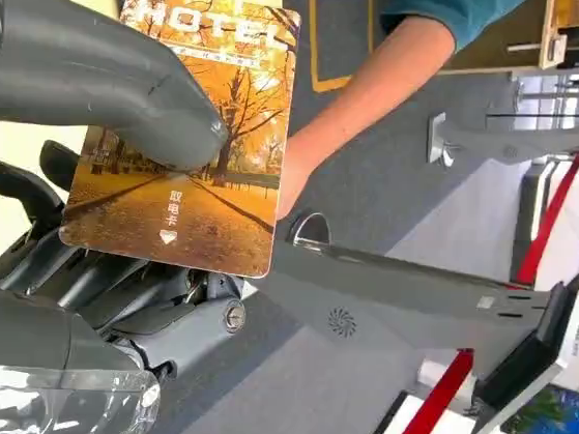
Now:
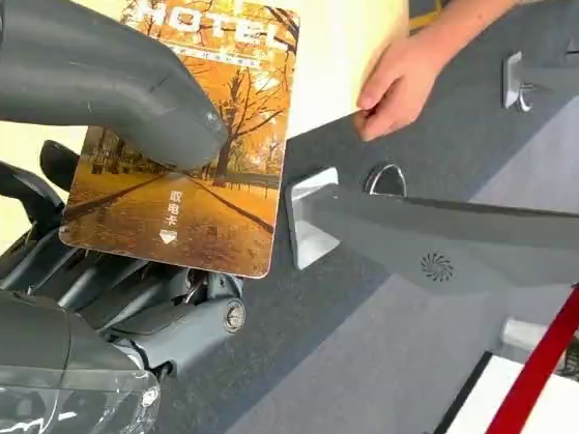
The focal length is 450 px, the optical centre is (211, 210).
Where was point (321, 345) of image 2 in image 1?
[238, 386]
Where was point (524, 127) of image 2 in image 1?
[446, 181]
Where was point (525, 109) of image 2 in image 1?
[448, 164]
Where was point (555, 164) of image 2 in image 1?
[474, 215]
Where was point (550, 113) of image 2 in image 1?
[468, 171]
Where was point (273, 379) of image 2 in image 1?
[186, 421]
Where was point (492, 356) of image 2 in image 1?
[408, 396]
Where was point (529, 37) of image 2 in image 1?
[454, 100]
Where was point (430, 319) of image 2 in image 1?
[349, 360]
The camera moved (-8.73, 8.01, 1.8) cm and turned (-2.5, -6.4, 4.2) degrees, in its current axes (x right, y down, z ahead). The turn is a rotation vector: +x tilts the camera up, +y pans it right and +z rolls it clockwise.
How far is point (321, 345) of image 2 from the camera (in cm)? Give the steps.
In image 1: (238, 386)
Lens distortion: small
Without the rotation = (238, 386) rotated by (2.5, 6.4, -4.2) degrees = (300, 362)
Shift in x = 300 - 321 = -21 px
Pixels from centre = 300 - 211 = 89 px
Depth = (focal length * move right - pixels from centre * move ahead) / shift = (450 * (-8.73) - 89 * 1.8) / (-21) = (-3928.5 - 160.2) / (-21) = -4088.7 / (-21) = 194.7 cm
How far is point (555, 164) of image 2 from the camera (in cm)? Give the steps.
In image 1: (474, 215)
Lens distortion: small
Without the rotation = (474, 215) rotated by (2.5, 6.4, -4.2) degrees = (546, 172)
Shift in x = 546 - 555 = -9 px, too small to triangulate
Depth by eye: about 414.8 cm
